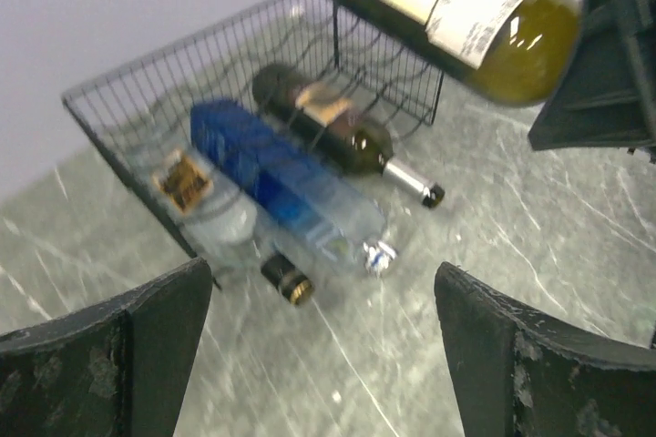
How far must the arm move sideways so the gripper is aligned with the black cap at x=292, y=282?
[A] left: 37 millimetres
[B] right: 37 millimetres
A
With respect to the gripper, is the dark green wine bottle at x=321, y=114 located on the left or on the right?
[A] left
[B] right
A
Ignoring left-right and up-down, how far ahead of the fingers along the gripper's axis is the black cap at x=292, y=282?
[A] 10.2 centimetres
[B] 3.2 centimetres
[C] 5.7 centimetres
A
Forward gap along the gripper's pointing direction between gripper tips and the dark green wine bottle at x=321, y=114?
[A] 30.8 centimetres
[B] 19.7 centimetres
A
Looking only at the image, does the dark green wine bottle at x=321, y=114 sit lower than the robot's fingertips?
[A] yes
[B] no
B
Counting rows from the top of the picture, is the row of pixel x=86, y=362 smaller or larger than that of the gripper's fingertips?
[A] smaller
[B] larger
B
